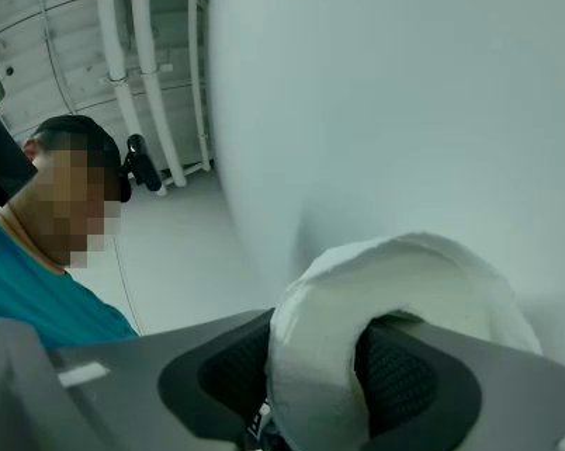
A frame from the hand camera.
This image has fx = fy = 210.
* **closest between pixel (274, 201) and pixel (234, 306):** pixel (274, 201)
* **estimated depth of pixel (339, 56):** 17.5 centimeters
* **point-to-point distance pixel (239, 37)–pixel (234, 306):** 130.8 centimeters
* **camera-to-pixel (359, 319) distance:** 8.6 centimeters
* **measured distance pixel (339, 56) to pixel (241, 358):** 25.5 centimeters
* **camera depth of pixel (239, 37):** 43.4 centimeters
